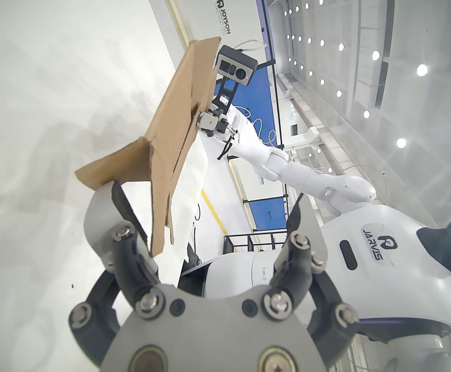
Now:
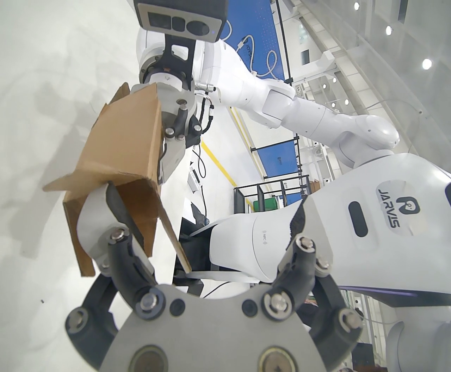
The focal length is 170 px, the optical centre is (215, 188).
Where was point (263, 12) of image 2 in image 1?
[263, 92]
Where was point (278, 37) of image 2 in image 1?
[274, 111]
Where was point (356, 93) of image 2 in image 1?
[338, 164]
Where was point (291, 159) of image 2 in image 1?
[280, 216]
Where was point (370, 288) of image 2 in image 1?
[363, 320]
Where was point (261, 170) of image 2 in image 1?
[251, 222]
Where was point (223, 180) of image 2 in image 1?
[215, 226]
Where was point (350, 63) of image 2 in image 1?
[333, 138]
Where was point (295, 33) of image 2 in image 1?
[287, 110]
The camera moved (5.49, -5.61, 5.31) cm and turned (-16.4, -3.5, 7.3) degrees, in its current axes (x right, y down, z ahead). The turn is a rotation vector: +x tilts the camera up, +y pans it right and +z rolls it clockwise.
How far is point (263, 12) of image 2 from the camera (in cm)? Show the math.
Same point in image 1: (263, 92)
Lens distortion: too large to triangulate
Depth by eye ≈ 203.4 cm
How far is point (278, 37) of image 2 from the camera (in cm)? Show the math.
Same point in image 1: (274, 111)
Lens distortion: too large to triangulate
Depth by eye ≈ 230.9 cm
